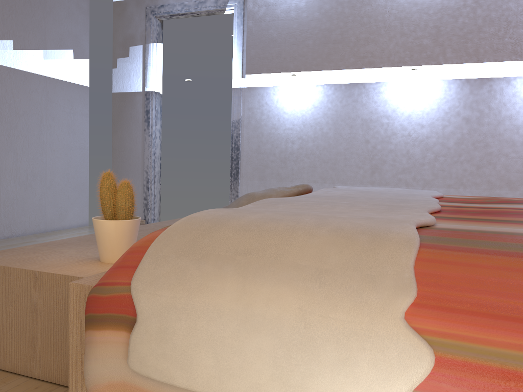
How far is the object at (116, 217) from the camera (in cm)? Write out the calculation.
Opposite edges: (124, 179), (108, 263)
Actual size ~ 26.1 cm
Size in pixels = sqrt((124 - 108)**2 + (263 - 179)**2) = 86 px
Focal length ~ 450 px
Distance = focal length * actual size / size in pixels = 450 * 26.1 / 86 = 136.6 cm
